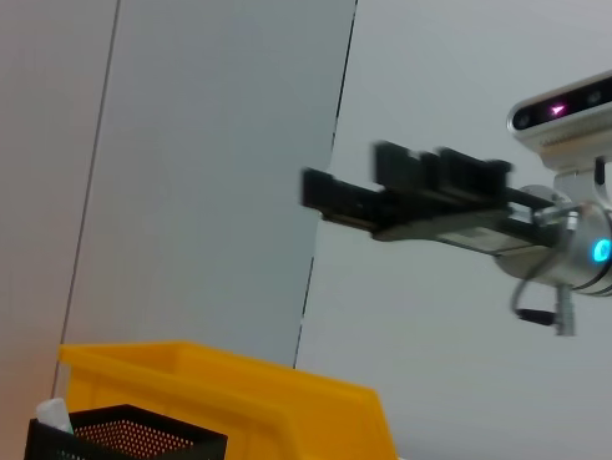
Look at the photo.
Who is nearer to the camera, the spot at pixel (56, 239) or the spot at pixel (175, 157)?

spot at pixel (56, 239)

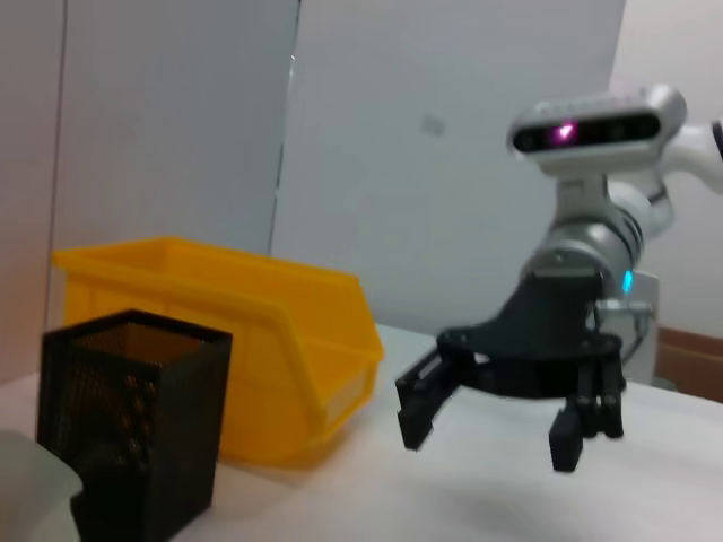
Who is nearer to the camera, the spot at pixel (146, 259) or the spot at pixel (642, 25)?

spot at pixel (146, 259)

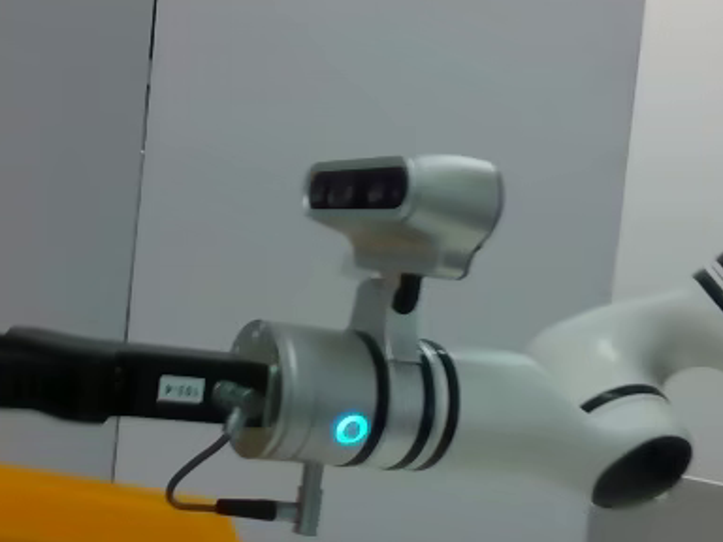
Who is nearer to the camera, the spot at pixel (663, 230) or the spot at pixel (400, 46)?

spot at pixel (400, 46)

